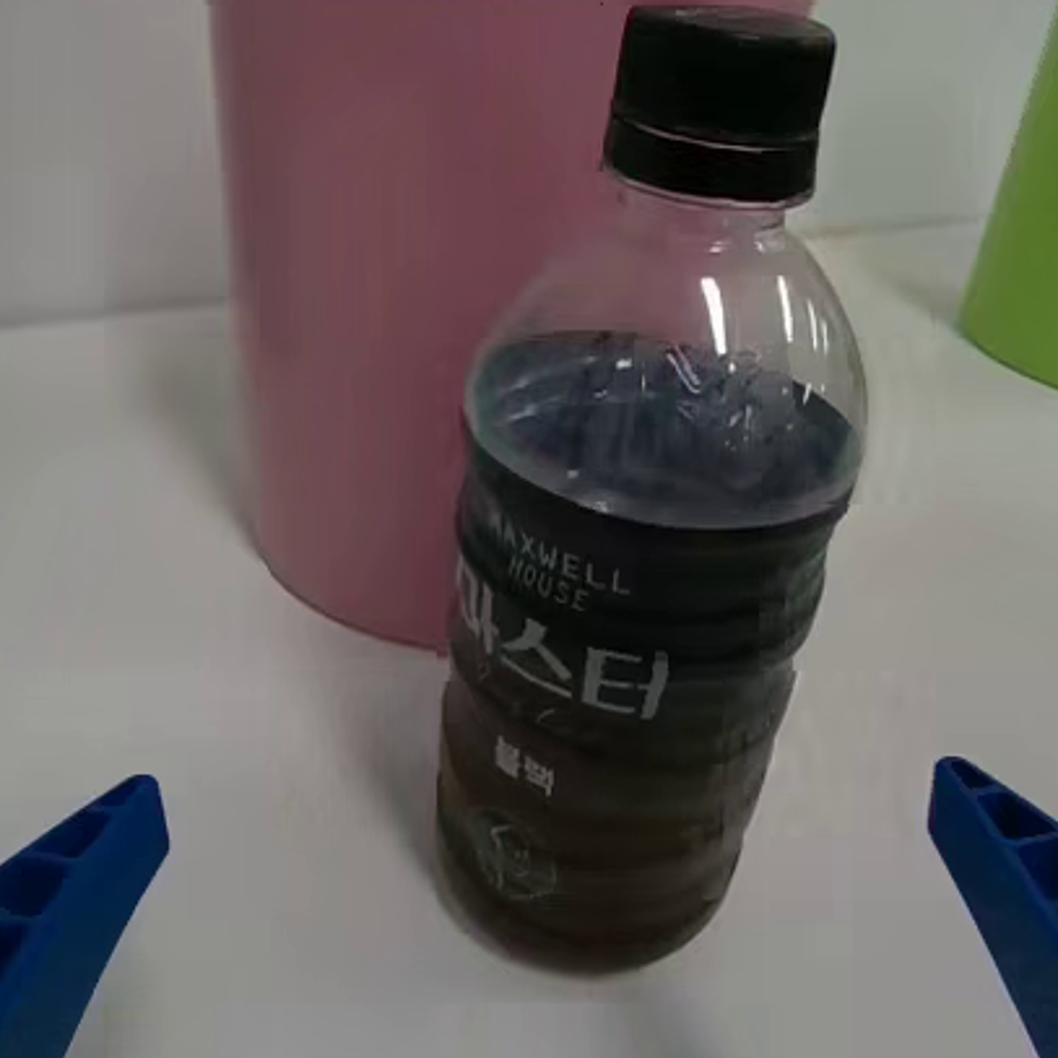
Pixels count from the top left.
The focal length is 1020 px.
Side to side, the width of the small PET bottle is about 6.3 cm.
Looking through the camera, the small PET bottle is about 15.0 cm away.
